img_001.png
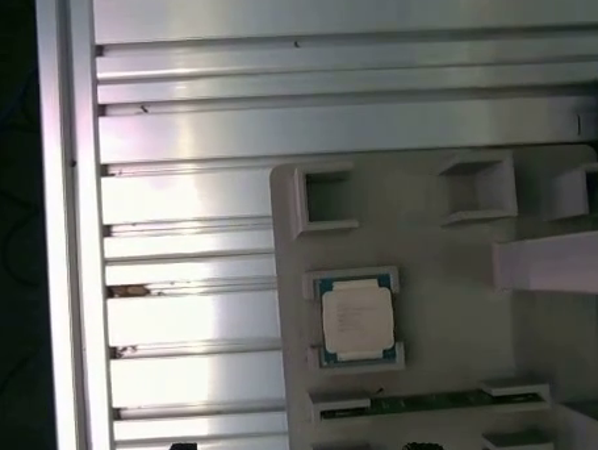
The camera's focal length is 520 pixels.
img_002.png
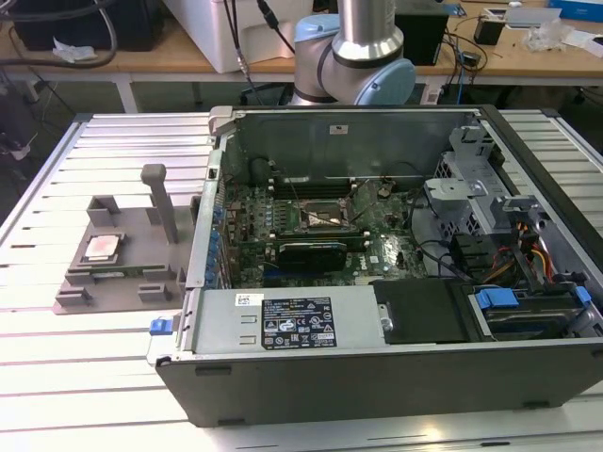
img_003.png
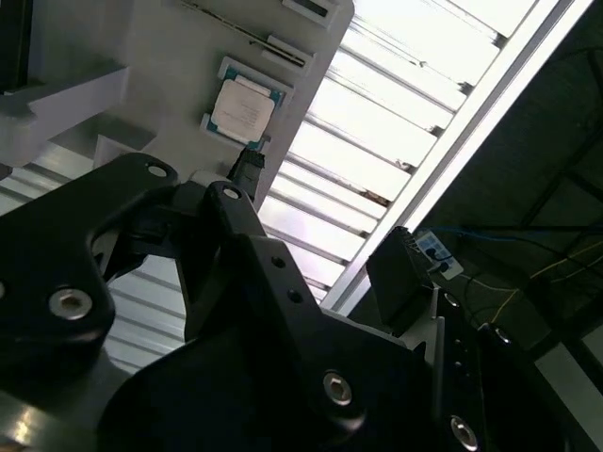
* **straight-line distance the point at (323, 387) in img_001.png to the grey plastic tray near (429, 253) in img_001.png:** 10.9 centimetres.
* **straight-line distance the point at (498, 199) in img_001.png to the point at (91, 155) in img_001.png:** 25.7 centimetres.
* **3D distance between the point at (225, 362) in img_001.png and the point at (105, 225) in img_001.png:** 11.9 centimetres.
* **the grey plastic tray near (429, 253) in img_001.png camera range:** 34.1 centimetres.
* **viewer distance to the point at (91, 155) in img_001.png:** 33.6 centimetres.
